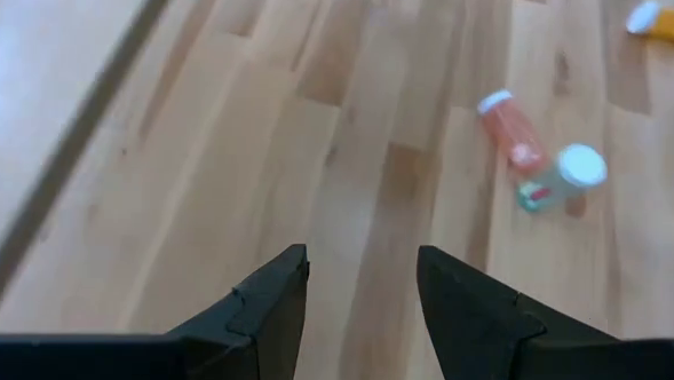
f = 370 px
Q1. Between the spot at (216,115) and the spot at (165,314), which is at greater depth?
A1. That's the spot at (216,115).

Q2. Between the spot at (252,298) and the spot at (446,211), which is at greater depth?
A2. That's the spot at (446,211).

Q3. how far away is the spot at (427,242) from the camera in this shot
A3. Depth: 262 mm.

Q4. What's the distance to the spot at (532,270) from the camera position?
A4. The depth is 260 mm.

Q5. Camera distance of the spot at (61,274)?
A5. The depth is 233 mm.

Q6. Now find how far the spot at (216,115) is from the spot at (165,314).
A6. Around 148 mm.

